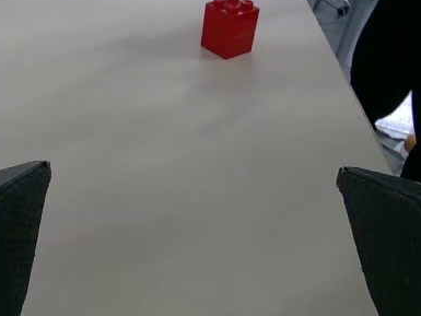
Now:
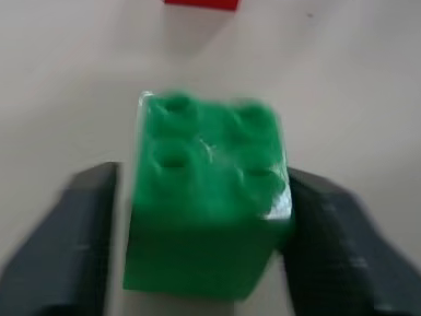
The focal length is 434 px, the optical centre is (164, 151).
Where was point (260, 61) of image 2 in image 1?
[74, 103]
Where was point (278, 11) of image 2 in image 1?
[99, 81]
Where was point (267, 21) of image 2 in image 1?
[90, 86]
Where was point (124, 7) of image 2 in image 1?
[10, 75]
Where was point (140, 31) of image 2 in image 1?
[14, 86]
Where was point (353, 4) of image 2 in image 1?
[147, 80]
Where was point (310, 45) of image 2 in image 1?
[108, 97]
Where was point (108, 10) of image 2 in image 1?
[1, 76]
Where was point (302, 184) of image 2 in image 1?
on the gripper
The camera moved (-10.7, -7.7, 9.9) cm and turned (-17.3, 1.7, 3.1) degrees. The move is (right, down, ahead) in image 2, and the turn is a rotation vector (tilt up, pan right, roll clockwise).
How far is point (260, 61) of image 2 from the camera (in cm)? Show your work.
In image 1: (74, 103)
Lens distortion: small
With the camera's turn undone = (74, 103) rotated by (17.3, -1.7, -3.1) degrees = (46, -34)
Disparity in x = 46 − 260 = -214 px
Pixels from centre = 46 − 164 = -118 px
Depth = (focal length × move right − pixels from centre × move ahead) / disparity = (434 × (-10.7) − (-118) × 9.9) / (-214) = (-4643.8 − (-1168.2)) / (-214) = -3475.6 / (-214) = 16.2 cm
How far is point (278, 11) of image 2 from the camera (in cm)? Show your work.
In image 1: (99, 81)
Lens distortion: small
With the camera's turn undone = (99, 81) rotated by (17.3, -1.7, -3.1) degrees = (70, -61)
Disparity in x = 70 − 278 = -208 px
Pixels from centre = 70 − 164 = -94 px
Depth = (focal length × move right − pixels from centre × move ahead) / disparity = (434 × (-10.7) − (-94) × 9.9) / (-208) = (-4643.8 − (-930.6)) / (-208) = -3713.2 / (-208) = 17.9 cm
